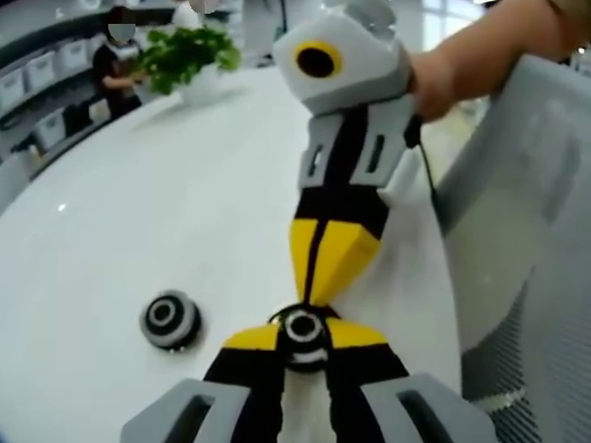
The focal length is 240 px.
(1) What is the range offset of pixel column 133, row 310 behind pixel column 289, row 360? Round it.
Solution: ~4 centimetres
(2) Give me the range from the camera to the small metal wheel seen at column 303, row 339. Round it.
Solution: ~12 centimetres
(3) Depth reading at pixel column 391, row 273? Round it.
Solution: ~17 centimetres
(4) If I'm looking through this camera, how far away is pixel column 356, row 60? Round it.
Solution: ~11 centimetres
